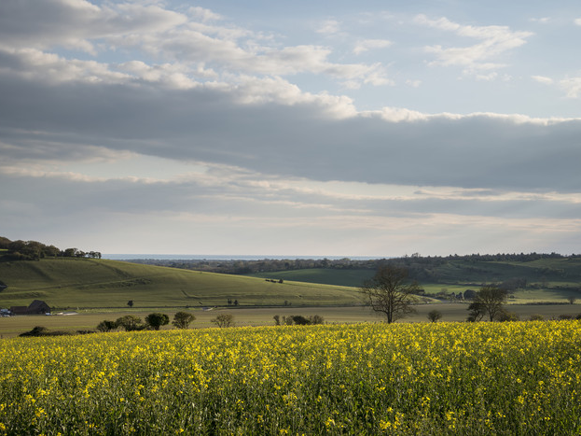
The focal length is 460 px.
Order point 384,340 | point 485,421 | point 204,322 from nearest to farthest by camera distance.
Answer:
1. point 485,421
2. point 384,340
3. point 204,322

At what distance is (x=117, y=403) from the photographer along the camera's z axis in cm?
952

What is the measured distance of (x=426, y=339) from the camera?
17528 mm

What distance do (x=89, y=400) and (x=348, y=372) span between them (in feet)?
19.9

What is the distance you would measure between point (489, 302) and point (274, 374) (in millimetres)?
59728

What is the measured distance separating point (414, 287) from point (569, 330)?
1381 inches

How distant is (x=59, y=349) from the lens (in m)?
20.4

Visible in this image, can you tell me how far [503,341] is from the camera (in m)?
16.1

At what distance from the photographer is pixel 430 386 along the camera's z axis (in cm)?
1015

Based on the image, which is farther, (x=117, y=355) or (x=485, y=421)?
(x=117, y=355)

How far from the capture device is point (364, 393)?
10.4 metres

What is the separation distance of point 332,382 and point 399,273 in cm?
4489

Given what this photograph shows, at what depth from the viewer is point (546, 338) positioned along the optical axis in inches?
631

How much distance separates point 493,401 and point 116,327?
5825 cm

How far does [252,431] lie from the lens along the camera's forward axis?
7.93m

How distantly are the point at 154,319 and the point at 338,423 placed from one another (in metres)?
54.4

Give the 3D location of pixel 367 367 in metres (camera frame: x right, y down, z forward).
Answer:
(1.99, 3.86, 11.78)

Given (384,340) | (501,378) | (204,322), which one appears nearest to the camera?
(501,378)

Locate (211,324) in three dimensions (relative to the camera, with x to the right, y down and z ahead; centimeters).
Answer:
(-1325, 1781, 7576)

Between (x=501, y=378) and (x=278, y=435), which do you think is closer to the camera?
(x=278, y=435)

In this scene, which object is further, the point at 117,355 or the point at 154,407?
the point at 117,355

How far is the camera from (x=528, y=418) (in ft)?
27.3

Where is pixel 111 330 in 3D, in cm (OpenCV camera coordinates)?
(-2397, 1503, 6051)
